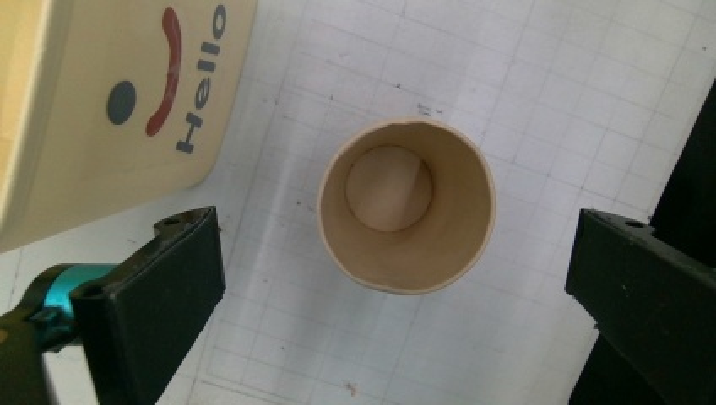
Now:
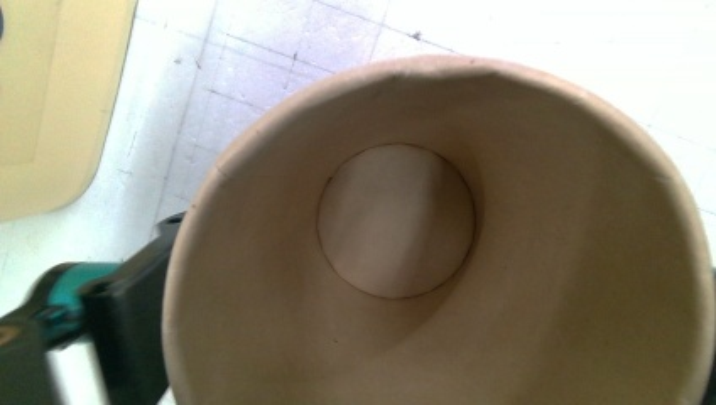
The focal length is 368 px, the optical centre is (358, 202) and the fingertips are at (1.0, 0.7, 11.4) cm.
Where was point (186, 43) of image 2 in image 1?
[269, 90]
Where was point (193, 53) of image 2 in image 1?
[273, 95]
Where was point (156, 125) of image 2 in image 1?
[250, 137]
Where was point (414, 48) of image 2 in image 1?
[397, 92]
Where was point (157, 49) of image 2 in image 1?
[253, 94]
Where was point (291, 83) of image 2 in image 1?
[329, 113]
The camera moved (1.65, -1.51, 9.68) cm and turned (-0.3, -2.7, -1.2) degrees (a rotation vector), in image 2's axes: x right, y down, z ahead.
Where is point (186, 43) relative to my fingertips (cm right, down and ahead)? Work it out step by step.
Match in image 1: (269, 90)
Lens distortion: small
With the camera's turn undone = (269, 90) rotated by (0.3, 2.7, 1.2) degrees = (289, 87)
Disparity in x = 289 - 186 = 103 px
Pixels from centre = 289 - 358 = -69 px
Depth = (focal length * move right - pixels from centre * move ahead) / disparity = (368 * 1.65 - (-69) * 9.68) / 103 = (607.2 - (-667.92)) / 103 = 1275.12 / 103 = 12.4 cm
Right of the camera = (x - centre x) * depth / focal length = (186 - 358) * 12.4 / 368 = -5.8 cm
Down from the camera = (y - centre y) * depth / focal length = (43 - 202) * 12.4 / 368 = -5.4 cm
Offset = (right, down, depth) - fingertips = (-5.8, -5.4, 12.4) - (1.0, 0.7, 11.4) = (-6.8, -6.1, 1.0) cm
If I closed now, would that point be between the fingertips? no
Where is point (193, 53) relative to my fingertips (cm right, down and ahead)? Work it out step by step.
Match in image 1: (273, 95)
Lens distortion: small
With the camera's turn undone = (273, 95) rotated by (0.3, 2.7, 1.2) degrees = (293, 92)
Disparity in x = 293 - 193 = 100 px
Pixels from centre = 293 - 358 = -65 px
Depth = (focal length * move right - pixels from centre * move ahead) / disparity = (368 * 1.65 - (-65) * 9.68) / 100 = (607.2 - (-629.2)) / 100 = 1236.4 / 100 = 12.4 cm
Right of the camera = (x - centre x) * depth / focal length = (193 - 358) * 12.4 / 368 = -5.6 cm
Down from the camera = (y - centre y) * depth / focal length = (53 - 202) * 12.4 / 368 = -5.0 cm
Offset = (right, down, depth) - fingertips = (-5.6, -5.0, 12.4) - (1.0, 0.7, 11.4) = (-6.6, -5.7, 1.0) cm
If I closed now, would that point be between the fingertips? no
